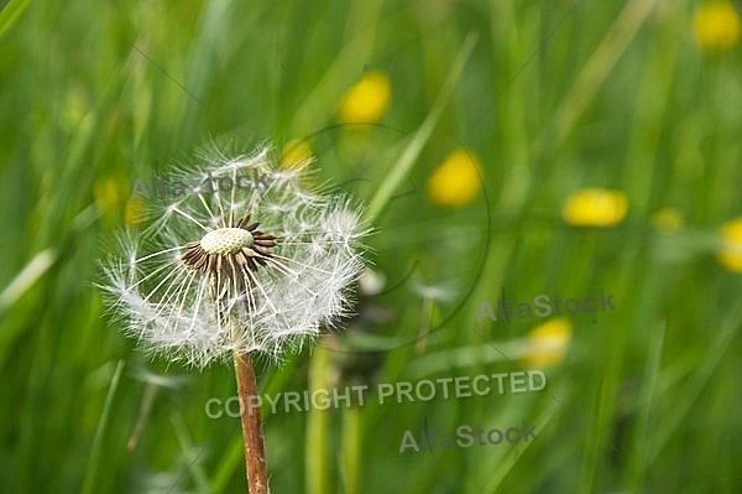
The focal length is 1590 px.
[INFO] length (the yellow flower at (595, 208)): 0.9 inches
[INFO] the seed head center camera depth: 10.1 inches
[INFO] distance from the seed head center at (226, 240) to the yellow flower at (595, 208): 12.8 inches
